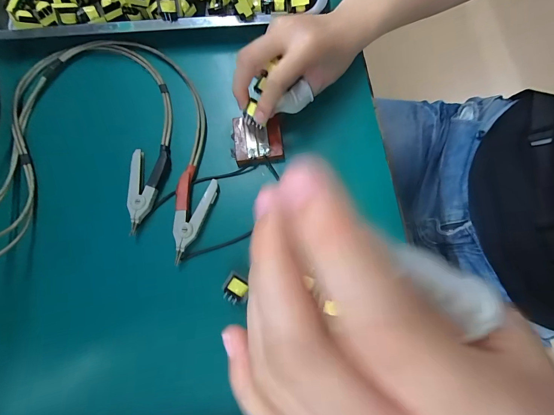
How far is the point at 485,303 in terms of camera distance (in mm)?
94

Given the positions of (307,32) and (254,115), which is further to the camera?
(254,115)

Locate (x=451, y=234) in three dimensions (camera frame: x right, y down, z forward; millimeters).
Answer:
(216, 33, 367)

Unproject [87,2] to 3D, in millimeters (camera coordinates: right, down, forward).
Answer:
(-219, -237, 344)

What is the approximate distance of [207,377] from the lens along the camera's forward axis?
0.299 meters

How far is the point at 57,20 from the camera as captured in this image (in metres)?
0.332

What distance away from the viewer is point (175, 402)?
281 millimetres

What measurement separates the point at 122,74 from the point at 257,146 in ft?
0.610

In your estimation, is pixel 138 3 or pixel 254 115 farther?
pixel 138 3

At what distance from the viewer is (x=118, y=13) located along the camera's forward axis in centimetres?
34.1

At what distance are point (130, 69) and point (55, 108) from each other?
91mm

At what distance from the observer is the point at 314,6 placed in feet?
1.063

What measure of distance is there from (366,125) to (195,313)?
0.958 ft

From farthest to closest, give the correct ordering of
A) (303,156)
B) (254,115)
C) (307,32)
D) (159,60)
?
(159,60) → (303,156) → (254,115) → (307,32)

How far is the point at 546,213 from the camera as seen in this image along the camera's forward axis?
11.93 inches

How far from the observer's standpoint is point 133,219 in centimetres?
28.8

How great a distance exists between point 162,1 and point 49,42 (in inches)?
5.35

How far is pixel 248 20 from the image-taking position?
321 mm

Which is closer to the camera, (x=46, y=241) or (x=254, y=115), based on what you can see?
(x=254, y=115)

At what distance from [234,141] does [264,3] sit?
0.163m

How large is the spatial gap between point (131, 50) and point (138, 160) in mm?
137

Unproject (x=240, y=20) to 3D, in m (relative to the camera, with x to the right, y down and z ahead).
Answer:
(-0.039, -0.202, 0.322)

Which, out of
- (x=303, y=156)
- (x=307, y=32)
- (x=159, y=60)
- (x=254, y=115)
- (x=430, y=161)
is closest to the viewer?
(x=307, y=32)
